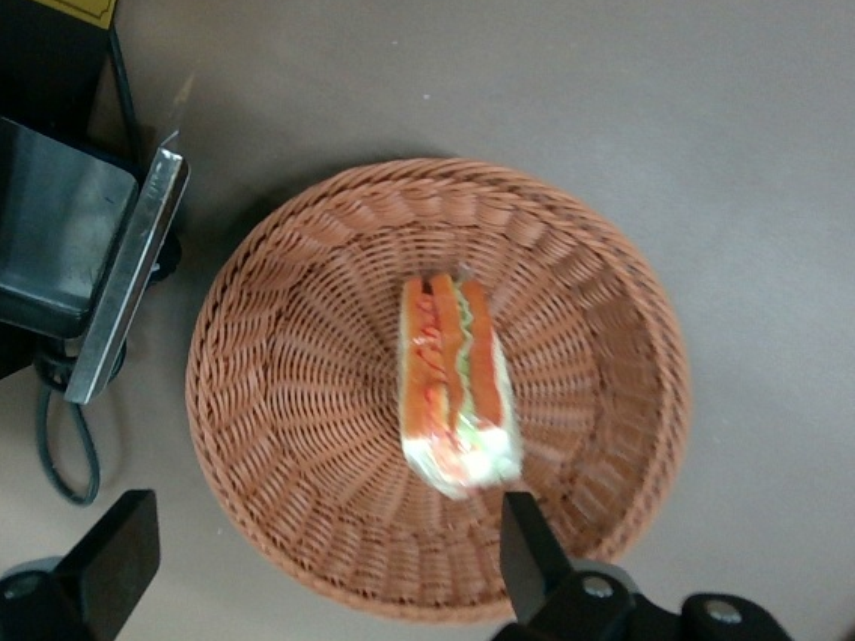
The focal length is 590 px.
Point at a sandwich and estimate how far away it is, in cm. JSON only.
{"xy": [455, 379], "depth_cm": 28.0}
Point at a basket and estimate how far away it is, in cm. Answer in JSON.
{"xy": [297, 411], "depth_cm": 39.5}
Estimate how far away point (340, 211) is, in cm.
32.6
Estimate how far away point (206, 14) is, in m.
0.35
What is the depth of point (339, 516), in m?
0.41
